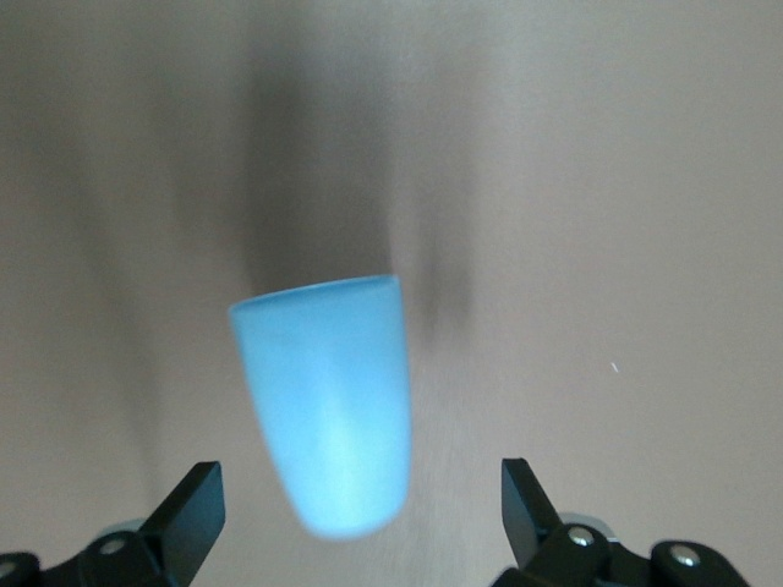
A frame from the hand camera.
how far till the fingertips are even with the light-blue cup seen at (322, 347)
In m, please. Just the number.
0.007

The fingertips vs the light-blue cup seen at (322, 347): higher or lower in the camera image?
lower

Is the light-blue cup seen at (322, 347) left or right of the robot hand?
left

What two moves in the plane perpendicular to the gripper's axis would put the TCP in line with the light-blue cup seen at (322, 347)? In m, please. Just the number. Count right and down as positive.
[-0.014, -0.041]

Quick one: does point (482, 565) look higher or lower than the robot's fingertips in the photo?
lower

